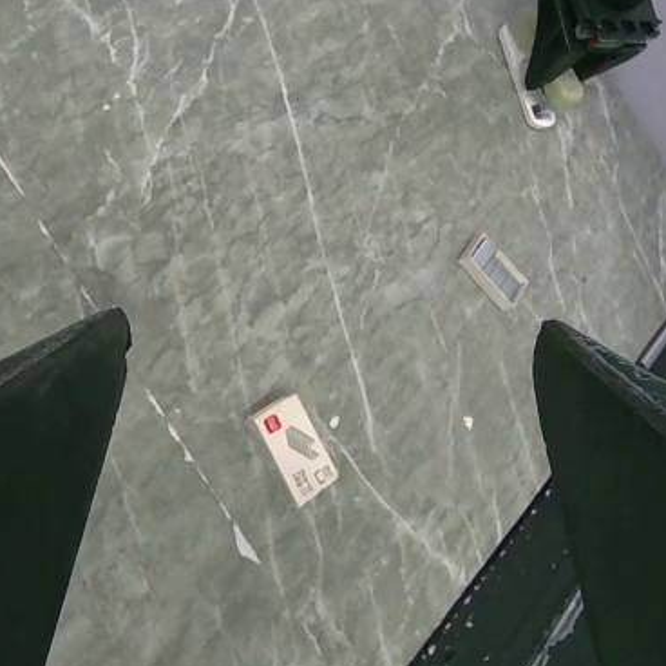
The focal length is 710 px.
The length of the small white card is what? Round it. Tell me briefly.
Roughly 0.05m.

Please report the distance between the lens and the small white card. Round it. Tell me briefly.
It's 0.39m away.

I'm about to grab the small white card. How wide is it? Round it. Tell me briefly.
0.03m or so.

